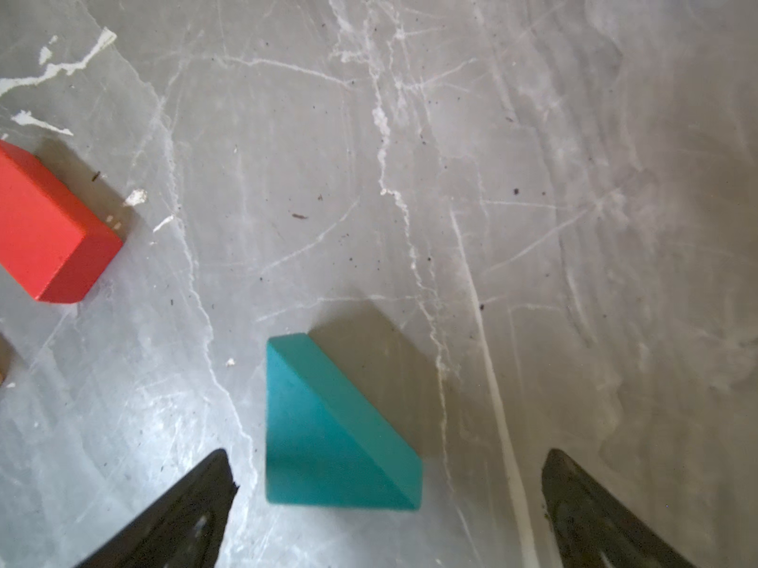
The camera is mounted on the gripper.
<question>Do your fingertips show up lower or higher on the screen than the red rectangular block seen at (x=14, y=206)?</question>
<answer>lower</answer>
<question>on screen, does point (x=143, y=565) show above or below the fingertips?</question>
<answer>below</answer>
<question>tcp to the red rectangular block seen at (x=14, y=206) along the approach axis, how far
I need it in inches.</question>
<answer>2.1 inches</answer>
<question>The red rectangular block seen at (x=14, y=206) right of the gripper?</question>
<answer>nope</answer>
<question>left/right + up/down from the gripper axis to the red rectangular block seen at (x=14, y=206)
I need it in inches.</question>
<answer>left: 5.3 inches, then up: 2.3 inches</answer>
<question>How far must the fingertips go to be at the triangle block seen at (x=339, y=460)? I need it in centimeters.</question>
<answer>1.1 centimeters</answer>
